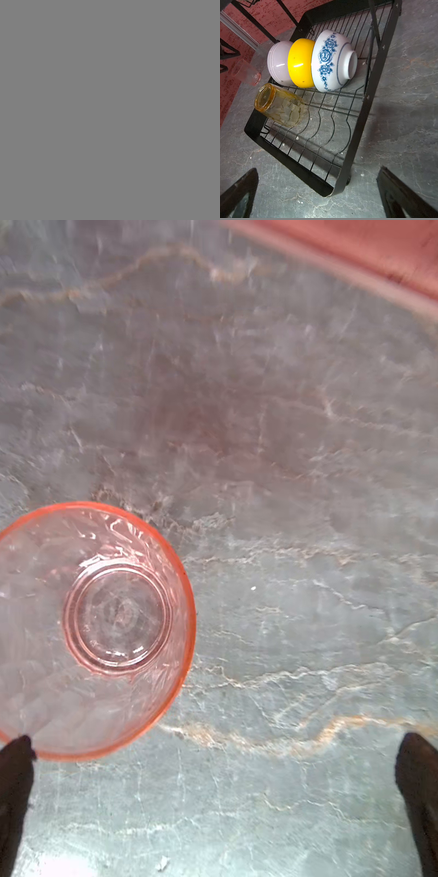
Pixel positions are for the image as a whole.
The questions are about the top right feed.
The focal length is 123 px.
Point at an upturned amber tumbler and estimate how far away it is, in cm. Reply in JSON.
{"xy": [279, 104], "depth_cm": 25.8}
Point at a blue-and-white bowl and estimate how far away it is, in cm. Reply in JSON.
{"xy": [332, 60], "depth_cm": 20.8}
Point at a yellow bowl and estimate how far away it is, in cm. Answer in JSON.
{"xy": [300, 62], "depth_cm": 25.7}
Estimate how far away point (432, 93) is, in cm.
20.0
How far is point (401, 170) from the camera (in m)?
0.186
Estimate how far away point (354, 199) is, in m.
0.205
